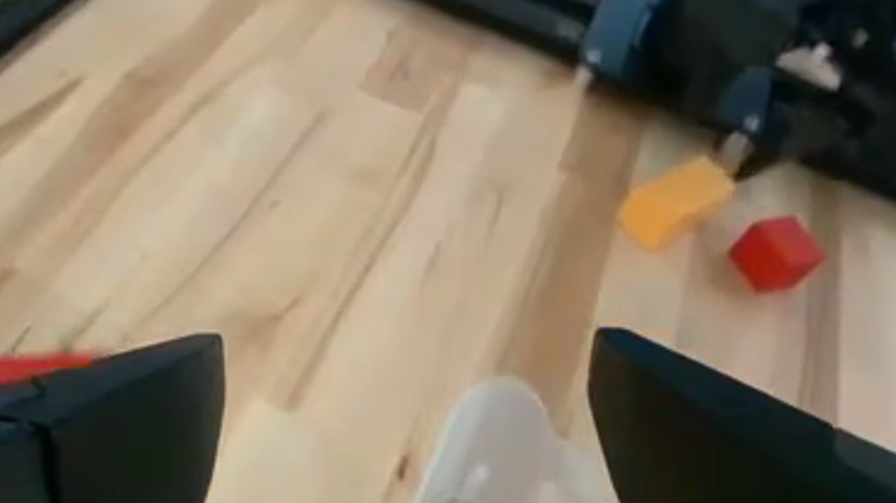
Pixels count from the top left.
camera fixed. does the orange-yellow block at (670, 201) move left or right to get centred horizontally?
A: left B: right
A
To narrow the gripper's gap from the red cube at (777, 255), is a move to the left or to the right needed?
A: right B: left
A
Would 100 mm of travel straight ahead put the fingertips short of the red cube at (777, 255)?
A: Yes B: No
A
